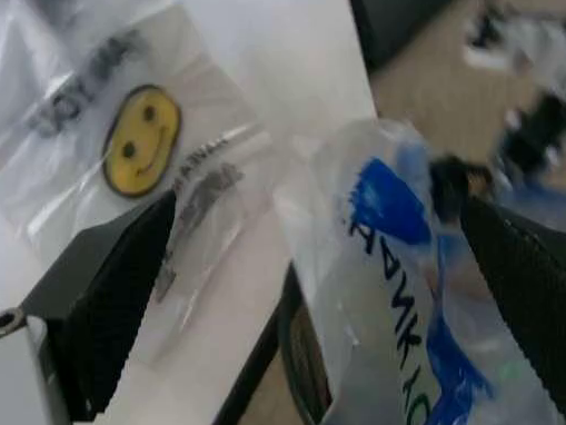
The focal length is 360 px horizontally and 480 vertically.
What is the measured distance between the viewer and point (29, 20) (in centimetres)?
39.2

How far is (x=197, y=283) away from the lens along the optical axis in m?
0.54

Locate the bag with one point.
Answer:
(401, 302)

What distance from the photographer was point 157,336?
490 millimetres

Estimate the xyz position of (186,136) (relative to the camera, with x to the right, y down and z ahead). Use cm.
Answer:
(-13.4, -8.0, 50.2)

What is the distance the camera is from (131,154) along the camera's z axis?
44.2 centimetres

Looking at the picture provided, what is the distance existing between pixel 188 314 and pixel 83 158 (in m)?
0.21

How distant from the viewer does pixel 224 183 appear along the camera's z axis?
544 mm

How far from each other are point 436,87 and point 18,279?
1.00 metres

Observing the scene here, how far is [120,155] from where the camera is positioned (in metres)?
0.43

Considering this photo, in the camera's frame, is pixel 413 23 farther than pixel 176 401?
Yes

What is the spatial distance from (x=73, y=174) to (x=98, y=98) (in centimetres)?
7.1

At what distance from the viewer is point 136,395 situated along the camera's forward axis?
0.53 meters

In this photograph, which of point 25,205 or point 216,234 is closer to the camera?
point 25,205

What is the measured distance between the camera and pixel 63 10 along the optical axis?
408 millimetres

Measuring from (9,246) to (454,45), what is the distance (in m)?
1.14

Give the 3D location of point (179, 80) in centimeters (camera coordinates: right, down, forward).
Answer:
(-13.6, -13.1, 47.7)

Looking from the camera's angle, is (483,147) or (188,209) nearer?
(188,209)
